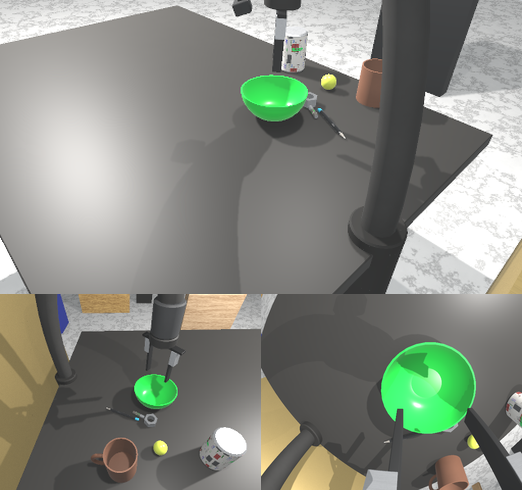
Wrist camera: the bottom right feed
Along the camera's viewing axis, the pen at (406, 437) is 11.0 in out.
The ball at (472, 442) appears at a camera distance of 9.2 in.
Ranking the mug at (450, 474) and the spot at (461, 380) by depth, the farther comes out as the mug at (450, 474).
